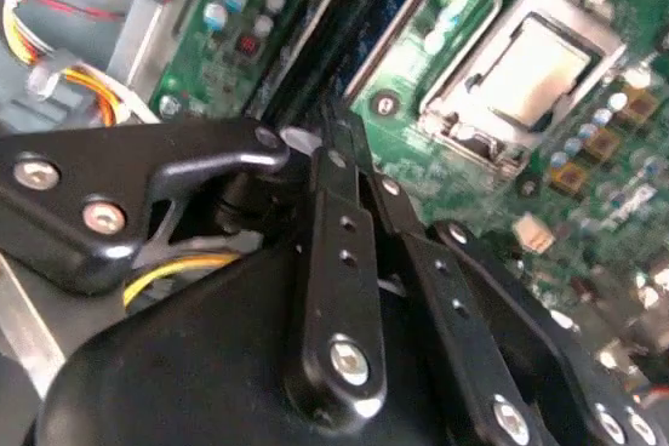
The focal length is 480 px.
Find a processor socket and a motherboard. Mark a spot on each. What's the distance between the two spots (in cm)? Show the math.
Processor socket: pixel (548, 50), depth ≈ 17.2 cm
Motherboard: pixel (519, 96), depth ≈ 18.2 cm
Offset in the image plane ≈ 1.7 cm
Depth offset = 18.2 - 17.2 = 1.0 cm
Distance = sqrt(offset in the image plane^2 + depth offset^2) = sqrt(1.7^2 + 1.0^2) = 2.0 cm
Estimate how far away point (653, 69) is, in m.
0.18
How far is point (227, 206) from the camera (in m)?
0.12
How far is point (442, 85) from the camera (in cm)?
18.3
